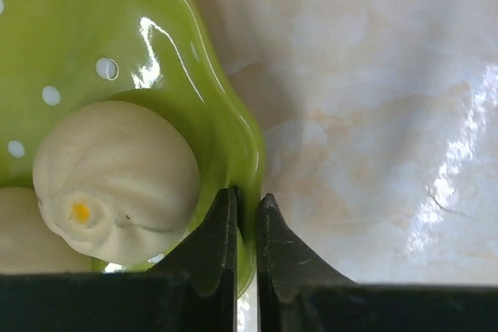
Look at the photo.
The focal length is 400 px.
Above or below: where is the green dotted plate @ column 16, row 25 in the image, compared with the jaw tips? above
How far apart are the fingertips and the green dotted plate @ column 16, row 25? 4.4 inches
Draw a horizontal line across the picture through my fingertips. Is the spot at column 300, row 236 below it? yes
